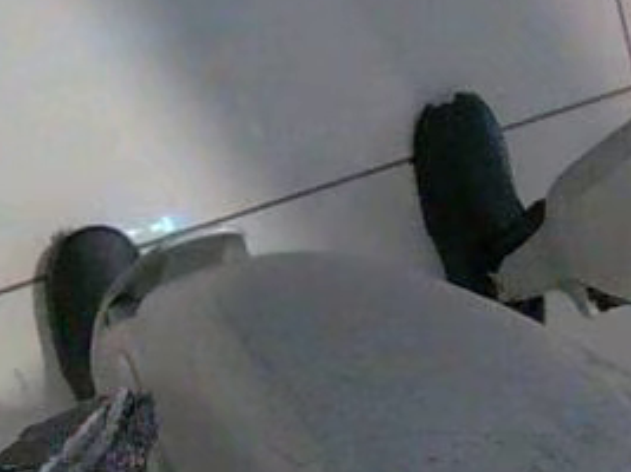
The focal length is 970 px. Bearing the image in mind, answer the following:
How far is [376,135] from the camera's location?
676 millimetres

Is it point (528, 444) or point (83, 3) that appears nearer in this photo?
point (528, 444)

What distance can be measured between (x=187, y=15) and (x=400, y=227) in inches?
8.08

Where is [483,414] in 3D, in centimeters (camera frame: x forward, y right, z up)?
(13.6, 2.4, -2.5)

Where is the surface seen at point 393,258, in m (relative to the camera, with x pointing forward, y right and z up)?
(0.679, 0.054, -0.017)

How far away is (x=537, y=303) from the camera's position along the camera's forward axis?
65.4 centimetres

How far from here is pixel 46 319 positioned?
1.989 feet

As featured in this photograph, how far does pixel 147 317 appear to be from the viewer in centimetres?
27.2

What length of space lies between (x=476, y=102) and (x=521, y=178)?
0.074m

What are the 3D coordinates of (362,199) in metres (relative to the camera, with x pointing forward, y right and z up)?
(0.672, 0.032, 0.025)

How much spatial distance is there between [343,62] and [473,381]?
539mm

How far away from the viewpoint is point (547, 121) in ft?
2.373

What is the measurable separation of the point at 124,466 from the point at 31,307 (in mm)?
525

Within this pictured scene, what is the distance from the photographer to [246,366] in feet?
0.571

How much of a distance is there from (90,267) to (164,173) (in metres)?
0.082

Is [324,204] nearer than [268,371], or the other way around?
[268,371]

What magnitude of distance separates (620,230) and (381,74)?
0.265m

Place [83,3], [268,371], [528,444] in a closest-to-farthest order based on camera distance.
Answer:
[528,444], [268,371], [83,3]

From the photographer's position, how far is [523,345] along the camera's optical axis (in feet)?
0.526

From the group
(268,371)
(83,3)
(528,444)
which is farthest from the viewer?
(83,3)

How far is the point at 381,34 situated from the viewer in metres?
0.676

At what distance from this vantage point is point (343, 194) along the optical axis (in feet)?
2.188
